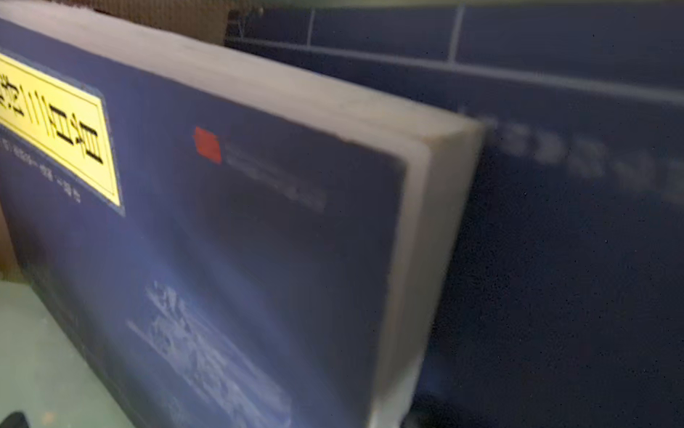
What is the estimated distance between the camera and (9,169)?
0.530 ft

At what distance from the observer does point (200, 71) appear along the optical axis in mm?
86

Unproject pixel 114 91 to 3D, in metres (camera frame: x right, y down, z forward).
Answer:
(-0.051, -0.026, 0.101)

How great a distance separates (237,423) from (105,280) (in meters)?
0.058

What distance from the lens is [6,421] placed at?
8.0 centimetres

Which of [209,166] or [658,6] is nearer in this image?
[658,6]

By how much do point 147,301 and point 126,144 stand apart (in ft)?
0.148

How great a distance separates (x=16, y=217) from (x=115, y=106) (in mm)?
114

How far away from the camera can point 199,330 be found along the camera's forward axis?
118 mm

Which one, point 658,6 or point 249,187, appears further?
point 249,187

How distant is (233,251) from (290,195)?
22 millimetres

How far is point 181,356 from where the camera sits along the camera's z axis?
13.0cm

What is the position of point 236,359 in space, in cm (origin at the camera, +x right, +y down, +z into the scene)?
(-2.5, 3.1, 11.2)

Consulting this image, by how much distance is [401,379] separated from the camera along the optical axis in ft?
0.319

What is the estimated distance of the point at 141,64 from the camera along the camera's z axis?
0.092 m

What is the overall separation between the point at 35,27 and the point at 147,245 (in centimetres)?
6.4

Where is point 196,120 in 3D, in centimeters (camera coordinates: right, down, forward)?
(-2.8, -1.7, 8.9)

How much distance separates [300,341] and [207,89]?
0.157ft

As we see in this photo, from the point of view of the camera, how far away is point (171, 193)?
104 millimetres

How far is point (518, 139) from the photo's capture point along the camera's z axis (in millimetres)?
81
